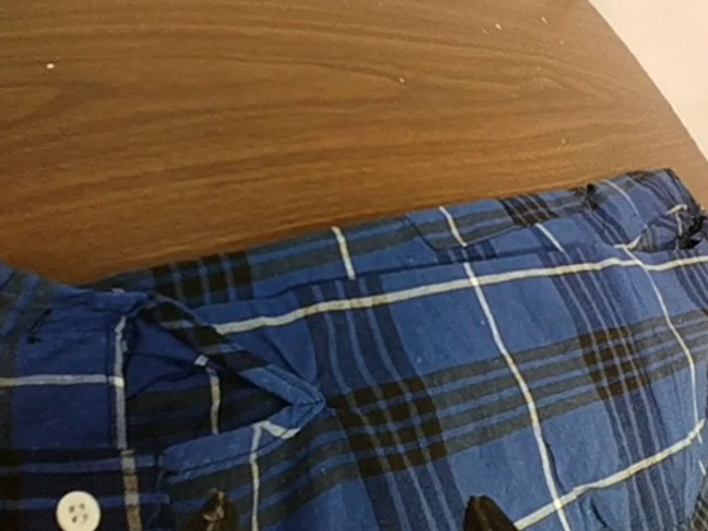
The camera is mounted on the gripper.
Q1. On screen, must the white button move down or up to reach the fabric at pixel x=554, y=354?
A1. up

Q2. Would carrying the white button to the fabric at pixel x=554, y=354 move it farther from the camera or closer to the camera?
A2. farther

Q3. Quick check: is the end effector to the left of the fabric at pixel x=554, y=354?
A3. yep

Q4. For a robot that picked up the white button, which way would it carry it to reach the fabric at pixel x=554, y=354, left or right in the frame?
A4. right

